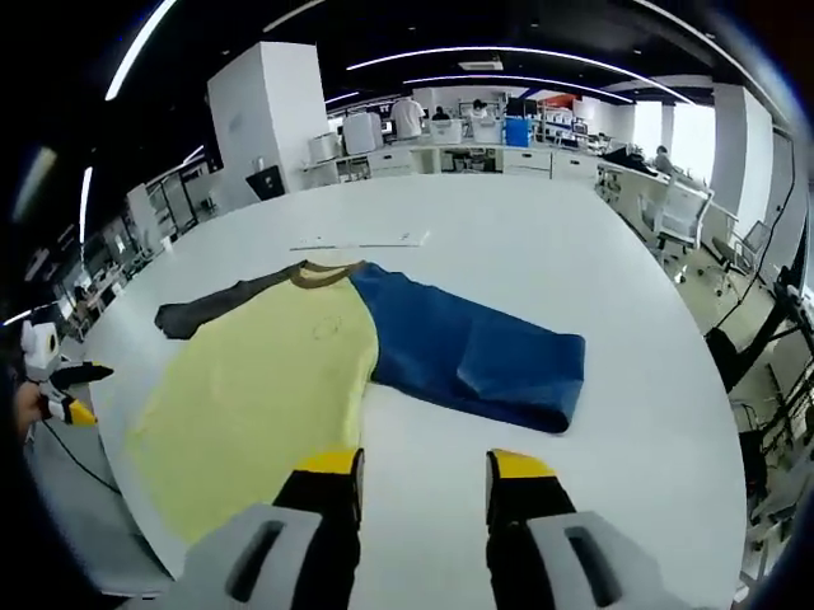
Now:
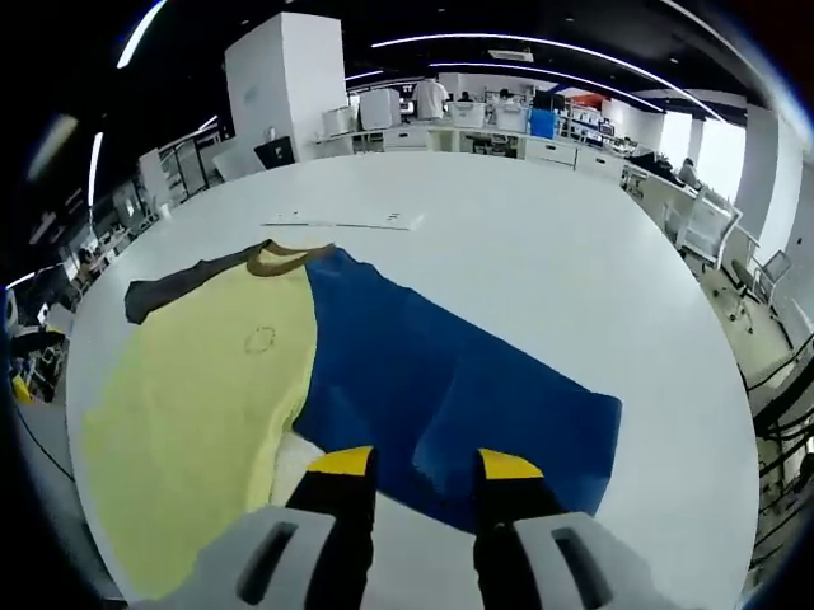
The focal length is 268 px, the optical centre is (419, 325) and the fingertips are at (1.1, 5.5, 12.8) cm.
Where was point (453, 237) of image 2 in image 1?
[456, 248]
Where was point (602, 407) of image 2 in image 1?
[569, 342]
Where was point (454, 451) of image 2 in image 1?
[485, 382]
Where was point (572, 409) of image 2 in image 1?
[551, 347]
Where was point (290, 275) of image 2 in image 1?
[335, 285]
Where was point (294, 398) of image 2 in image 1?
[368, 358]
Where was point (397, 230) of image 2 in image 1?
[412, 247]
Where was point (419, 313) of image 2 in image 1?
[443, 301]
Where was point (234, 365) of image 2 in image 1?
[305, 350]
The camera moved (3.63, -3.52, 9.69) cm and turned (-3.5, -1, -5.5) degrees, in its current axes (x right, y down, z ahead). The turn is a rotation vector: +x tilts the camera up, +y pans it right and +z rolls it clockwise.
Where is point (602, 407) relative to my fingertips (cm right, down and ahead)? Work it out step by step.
Same point in image 1: (569, 342)
Lens distortion: too large to triangulate
Depth by eye ≈ 13.8 cm
Right of the camera ≈ 11.7 cm
Down from the camera ≈ 5.3 cm
From the fingertips = (right, down, depth) - fingertips = (11.7, 5.3, 13.8) - (1.1, 5.5, 12.8) = (10.6, -0.2, 1.0) cm
Between the fingers? no
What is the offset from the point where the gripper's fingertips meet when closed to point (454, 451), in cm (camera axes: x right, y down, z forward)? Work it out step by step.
Same point in image 1: (485, 382)
Lens distortion: too large to triangulate
Depth by eye ≈ 13.4 cm
Right of the camera ≈ 1.9 cm
Down from the camera ≈ 6.9 cm
From the fingertips = (right, down, depth) - fingertips = (1.9, 6.9, 13.4) - (1.1, 5.5, 12.8) = (0.8, 1.4, 0.6) cm
Between the fingers? maybe
